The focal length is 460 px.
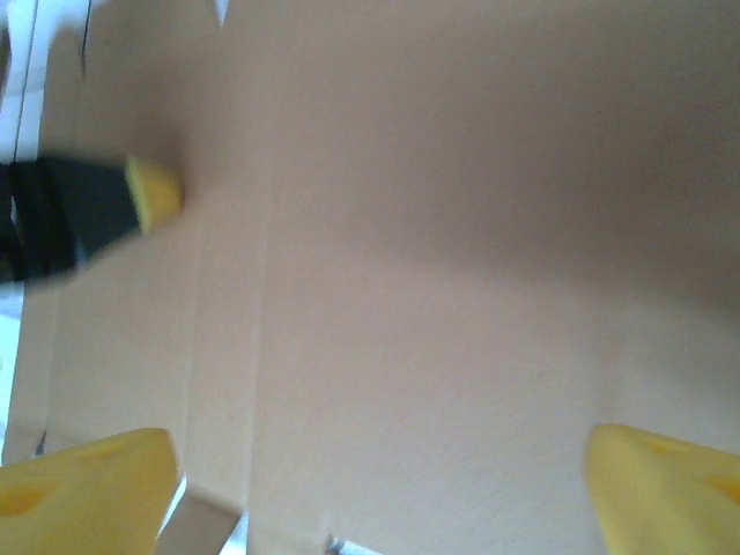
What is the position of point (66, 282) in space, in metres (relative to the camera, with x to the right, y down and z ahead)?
(-0.228, 0.000, 0.340)

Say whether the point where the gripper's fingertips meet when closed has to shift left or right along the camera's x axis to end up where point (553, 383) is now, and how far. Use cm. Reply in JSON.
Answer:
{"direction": "right", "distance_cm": 6.2}

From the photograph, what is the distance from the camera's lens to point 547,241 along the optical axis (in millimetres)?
163

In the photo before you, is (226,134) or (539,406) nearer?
(539,406)

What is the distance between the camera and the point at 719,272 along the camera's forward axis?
0.136 m

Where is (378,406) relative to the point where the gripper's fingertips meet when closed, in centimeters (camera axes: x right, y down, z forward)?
(0.2, 1.8, 10.1)

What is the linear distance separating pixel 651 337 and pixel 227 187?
21.3 cm

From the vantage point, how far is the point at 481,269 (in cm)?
17.5

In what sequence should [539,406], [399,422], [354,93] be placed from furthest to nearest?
[354,93] → [399,422] → [539,406]

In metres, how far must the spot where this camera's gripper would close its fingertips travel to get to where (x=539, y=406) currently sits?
0.089

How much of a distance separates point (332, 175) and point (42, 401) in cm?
29.9

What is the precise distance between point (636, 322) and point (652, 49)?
0.091 meters

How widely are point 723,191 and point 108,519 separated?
6.93 inches

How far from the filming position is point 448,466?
176mm

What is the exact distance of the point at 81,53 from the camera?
356 mm

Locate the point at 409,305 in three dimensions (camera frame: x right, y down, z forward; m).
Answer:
(0.017, 0.010, 0.190)

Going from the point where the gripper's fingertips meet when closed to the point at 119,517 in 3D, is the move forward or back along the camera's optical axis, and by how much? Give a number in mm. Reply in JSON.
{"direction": "back", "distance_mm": 17}

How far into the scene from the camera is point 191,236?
0.267 metres

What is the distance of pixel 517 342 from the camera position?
166 mm

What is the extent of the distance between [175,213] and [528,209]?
207 mm

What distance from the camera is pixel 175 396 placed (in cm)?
26.3

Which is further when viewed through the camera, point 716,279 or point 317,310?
point 317,310

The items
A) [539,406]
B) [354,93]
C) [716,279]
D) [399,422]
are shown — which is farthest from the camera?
[354,93]

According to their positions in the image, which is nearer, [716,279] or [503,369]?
[716,279]

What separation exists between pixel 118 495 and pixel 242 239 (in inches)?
7.12

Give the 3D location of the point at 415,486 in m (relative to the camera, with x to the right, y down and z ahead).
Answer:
(0.018, 0.081, 0.182)

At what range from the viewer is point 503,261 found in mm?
171
